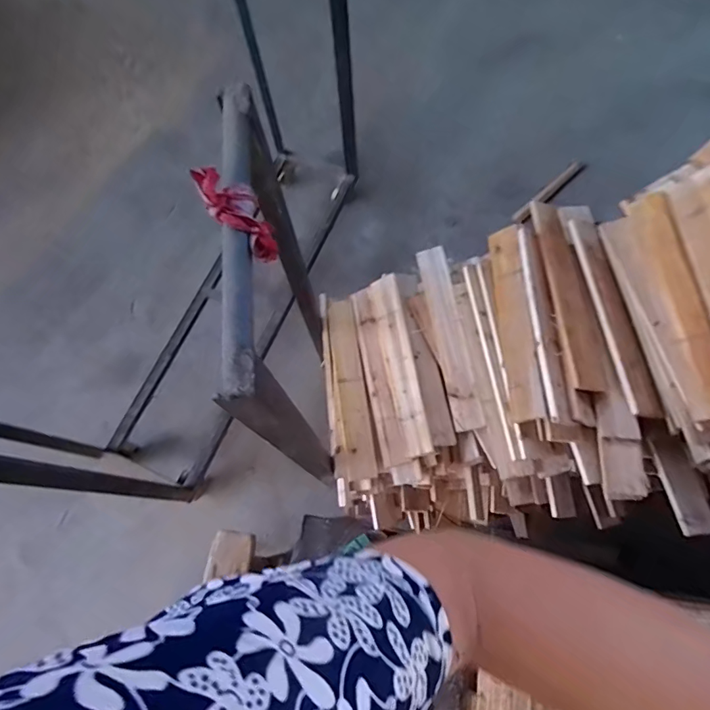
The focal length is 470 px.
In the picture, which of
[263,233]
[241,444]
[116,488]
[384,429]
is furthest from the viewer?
[241,444]

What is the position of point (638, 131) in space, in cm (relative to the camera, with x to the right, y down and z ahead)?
(130.9, -103.3, 215.0)

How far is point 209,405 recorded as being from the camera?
6.709ft

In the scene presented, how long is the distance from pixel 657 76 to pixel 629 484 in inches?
85.00

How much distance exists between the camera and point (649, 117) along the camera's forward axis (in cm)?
213.5

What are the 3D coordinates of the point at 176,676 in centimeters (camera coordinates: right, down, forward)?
(-6.0, 10.8, 15.6)

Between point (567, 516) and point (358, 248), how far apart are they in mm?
1554

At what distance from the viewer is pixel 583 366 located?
97.5cm

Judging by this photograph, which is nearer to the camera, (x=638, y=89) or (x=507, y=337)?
(x=507, y=337)

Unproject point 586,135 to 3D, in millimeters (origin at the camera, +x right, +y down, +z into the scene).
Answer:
(1098, -1042, 2208)

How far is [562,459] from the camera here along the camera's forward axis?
988 millimetres

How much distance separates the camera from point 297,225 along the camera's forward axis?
2486 mm

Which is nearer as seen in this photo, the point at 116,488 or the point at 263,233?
the point at 263,233

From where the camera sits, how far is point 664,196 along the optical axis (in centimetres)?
97.5

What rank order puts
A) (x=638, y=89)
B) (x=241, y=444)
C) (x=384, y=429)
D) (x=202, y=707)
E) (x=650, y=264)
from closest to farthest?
(x=202, y=707) → (x=650, y=264) → (x=384, y=429) → (x=241, y=444) → (x=638, y=89)

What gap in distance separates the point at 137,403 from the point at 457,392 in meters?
1.473

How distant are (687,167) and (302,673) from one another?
1.239 m

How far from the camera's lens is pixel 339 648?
7.29 inches

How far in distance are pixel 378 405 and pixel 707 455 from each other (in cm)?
67.7

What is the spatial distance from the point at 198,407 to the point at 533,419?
149.9 centimetres

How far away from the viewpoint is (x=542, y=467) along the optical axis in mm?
1002

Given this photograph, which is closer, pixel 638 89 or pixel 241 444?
pixel 241 444

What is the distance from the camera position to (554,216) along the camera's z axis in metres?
1.159
